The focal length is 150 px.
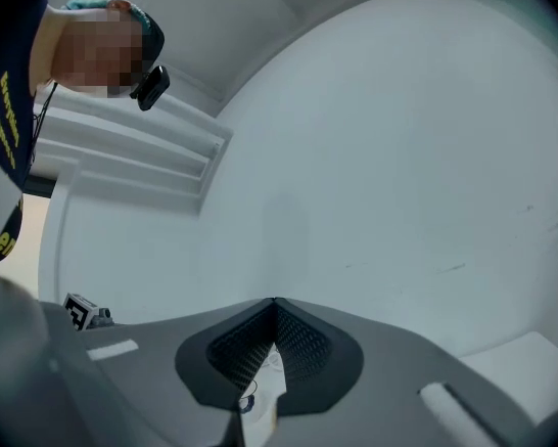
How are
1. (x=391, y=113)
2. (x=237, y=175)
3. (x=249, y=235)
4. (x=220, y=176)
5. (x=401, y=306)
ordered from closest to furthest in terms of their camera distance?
(x=401, y=306) < (x=391, y=113) < (x=249, y=235) < (x=237, y=175) < (x=220, y=176)

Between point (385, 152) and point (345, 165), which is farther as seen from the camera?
point (345, 165)

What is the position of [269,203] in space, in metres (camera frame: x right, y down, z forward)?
(-0.042, -0.088, 0.654)

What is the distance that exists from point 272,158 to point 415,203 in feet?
1.901

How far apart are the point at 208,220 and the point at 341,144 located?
0.927m

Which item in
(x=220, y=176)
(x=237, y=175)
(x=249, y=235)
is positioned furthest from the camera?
(x=220, y=176)

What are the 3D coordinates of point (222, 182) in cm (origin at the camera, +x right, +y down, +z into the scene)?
(-37.1, -26.9, 95.5)

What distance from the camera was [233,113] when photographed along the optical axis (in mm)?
1036

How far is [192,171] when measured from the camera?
1.218 m

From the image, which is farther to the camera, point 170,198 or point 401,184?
point 170,198

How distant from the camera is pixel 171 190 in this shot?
105.2cm

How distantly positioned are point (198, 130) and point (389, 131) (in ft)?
3.881

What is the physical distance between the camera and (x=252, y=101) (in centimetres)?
87.4

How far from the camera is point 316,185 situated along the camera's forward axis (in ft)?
1.704

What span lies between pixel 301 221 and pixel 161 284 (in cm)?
97.9

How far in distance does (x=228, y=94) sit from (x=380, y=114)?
73.88 inches

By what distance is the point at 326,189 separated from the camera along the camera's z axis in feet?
1.623

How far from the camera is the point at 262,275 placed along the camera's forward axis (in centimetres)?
63.7

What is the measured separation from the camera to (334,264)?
451mm

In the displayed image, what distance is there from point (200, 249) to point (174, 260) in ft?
0.679

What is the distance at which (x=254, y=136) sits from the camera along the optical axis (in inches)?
31.08

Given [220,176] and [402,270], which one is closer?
[402,270]

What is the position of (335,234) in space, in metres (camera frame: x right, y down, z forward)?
(0.176, 0.035, 0.460)
